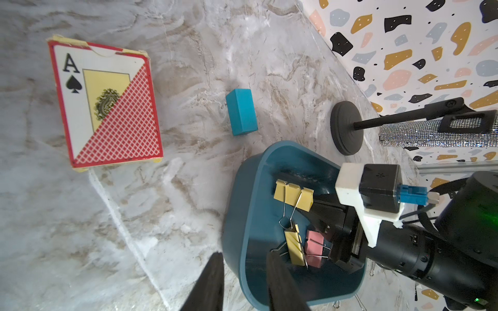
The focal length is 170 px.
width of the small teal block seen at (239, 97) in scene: 3.4 centimeters.
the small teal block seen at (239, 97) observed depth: 21.4 centimeters.
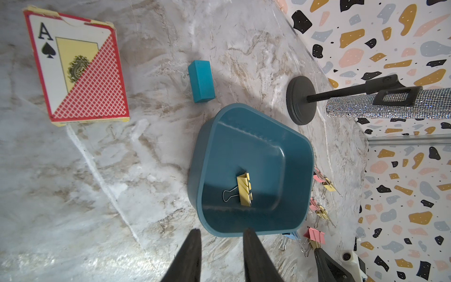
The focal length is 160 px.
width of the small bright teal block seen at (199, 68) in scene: 3.3 centimeters.
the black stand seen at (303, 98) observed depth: 38.1 centimeters.
